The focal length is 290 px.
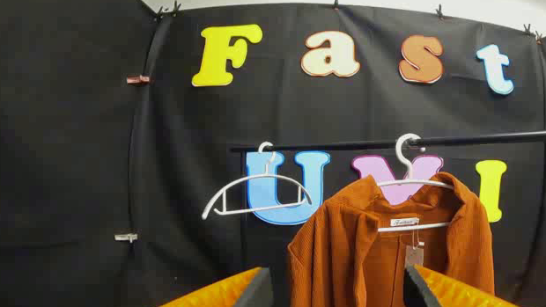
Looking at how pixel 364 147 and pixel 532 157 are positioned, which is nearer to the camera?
pixel 364 147

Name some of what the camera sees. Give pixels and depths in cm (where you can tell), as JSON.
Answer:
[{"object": "empty white hanger", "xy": [255, 193]}, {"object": "black rail", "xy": [480, 139], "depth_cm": 36.3}, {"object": "rust-orange corduroy jacket", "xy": [357, 286], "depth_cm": 38.6}]

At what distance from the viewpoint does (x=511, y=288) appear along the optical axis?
0.805 m

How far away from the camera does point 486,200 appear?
2.857 ft

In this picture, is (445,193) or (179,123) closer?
(445,193)

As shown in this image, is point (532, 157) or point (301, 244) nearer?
point (301, 244)

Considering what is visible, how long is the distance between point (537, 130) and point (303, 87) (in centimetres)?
107.2

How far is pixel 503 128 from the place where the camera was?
0.873 m

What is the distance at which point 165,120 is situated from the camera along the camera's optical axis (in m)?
1.129

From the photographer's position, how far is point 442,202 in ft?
1.506

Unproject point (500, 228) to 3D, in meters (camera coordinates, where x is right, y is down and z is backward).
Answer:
(0.915, 0.378, -0.847)

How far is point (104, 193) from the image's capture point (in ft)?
3.080

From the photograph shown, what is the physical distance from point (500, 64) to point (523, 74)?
0.462ft

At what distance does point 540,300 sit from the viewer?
24.48 inches

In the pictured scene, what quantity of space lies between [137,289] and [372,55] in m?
1.502

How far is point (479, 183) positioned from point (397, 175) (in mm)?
357

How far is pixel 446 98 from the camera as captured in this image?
95.5 cm

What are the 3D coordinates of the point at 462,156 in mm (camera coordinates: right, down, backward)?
(722, 18, -904)
